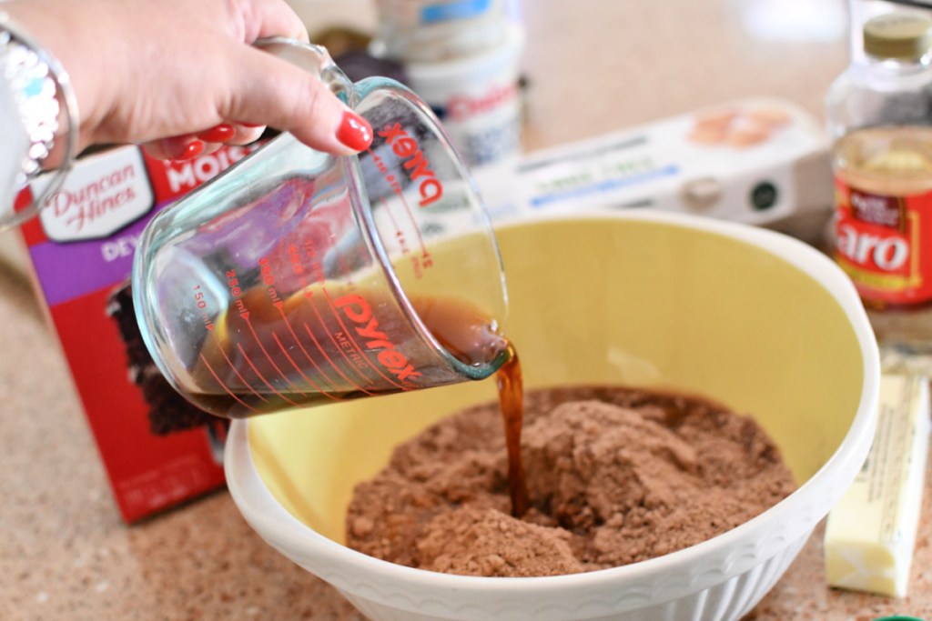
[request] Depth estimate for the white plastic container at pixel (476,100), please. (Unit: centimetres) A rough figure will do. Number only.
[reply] 101
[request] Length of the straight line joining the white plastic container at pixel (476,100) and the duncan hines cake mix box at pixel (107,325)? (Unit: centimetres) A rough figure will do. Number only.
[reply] 34
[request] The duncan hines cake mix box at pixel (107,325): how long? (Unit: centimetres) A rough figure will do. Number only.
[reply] 18
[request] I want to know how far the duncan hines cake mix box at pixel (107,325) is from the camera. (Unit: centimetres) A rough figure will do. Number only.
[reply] 77
